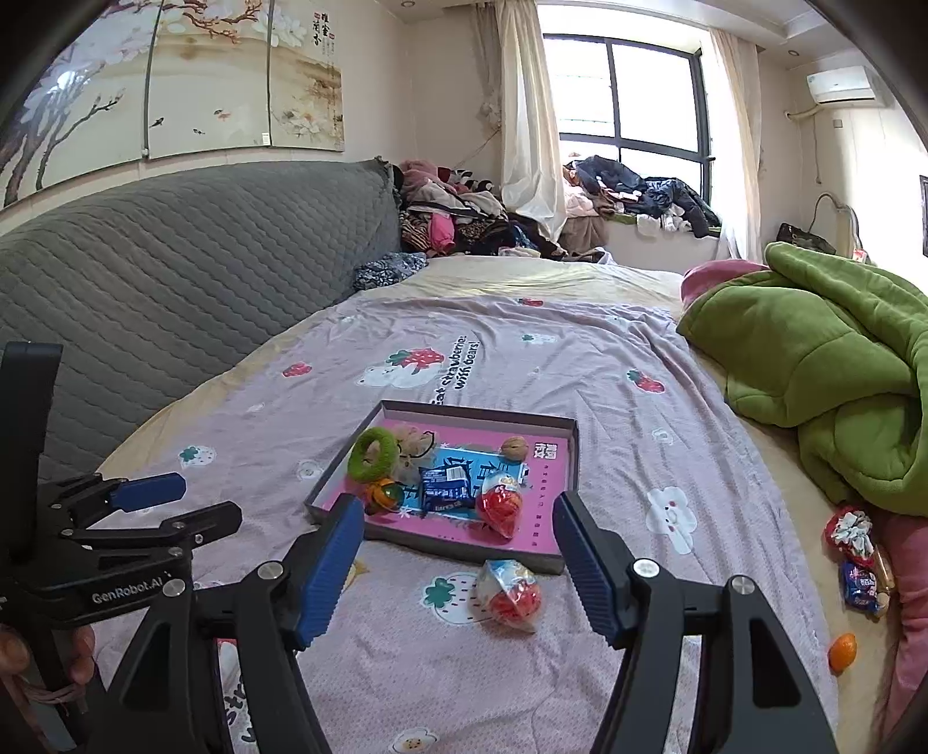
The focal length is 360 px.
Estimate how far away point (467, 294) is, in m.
1.11
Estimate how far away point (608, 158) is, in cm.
246.9
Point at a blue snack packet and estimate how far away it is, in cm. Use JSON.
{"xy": [446, 485], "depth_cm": 40.0}
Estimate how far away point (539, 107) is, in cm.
178.5
